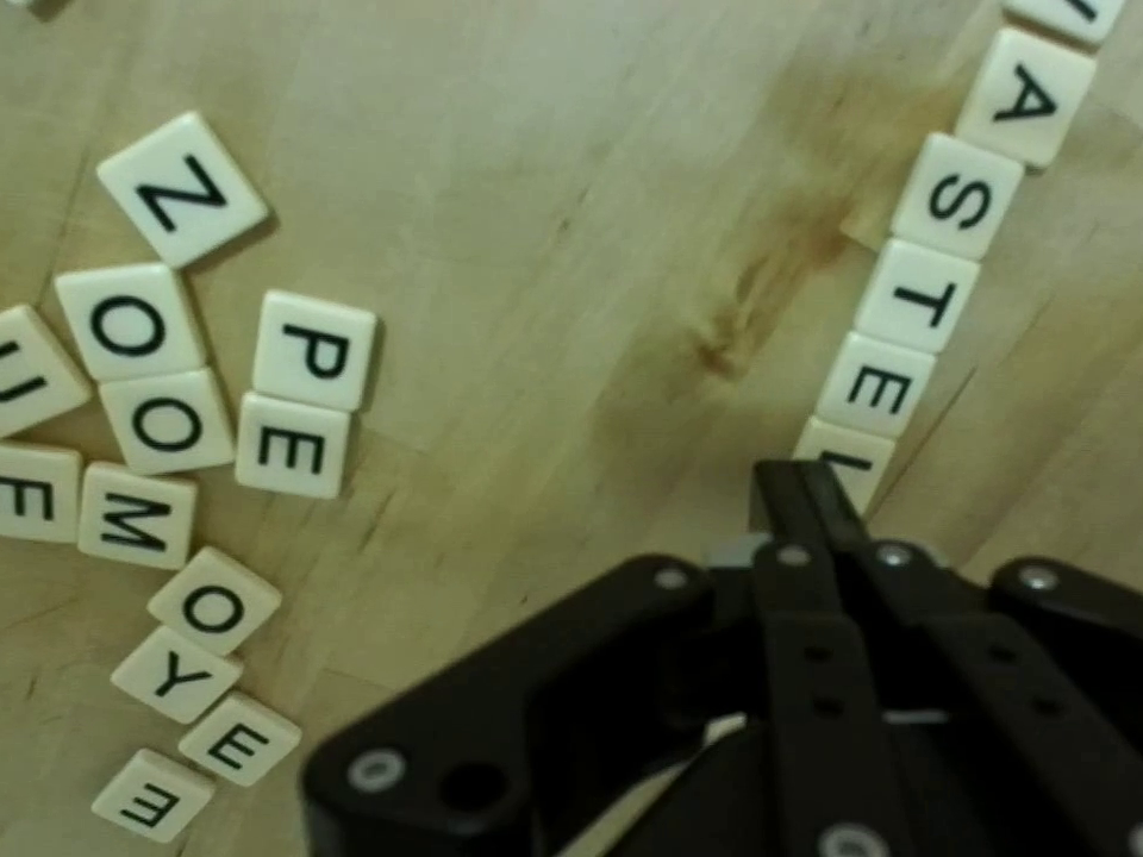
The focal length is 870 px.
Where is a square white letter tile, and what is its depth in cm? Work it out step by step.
Location: (129, 313)
Edges: (71, 329), (193, 314)
Size in the image = √((193 − 71)² + (329 − 314)²) = 123 px
True size ≈ 2.0 cm
Distance from the camera = focal length × true size / size in the image = 870 × 2.0 / 123 = 14.1 cm
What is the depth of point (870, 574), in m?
0.123
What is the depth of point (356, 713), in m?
0.194
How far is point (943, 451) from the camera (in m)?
0.184
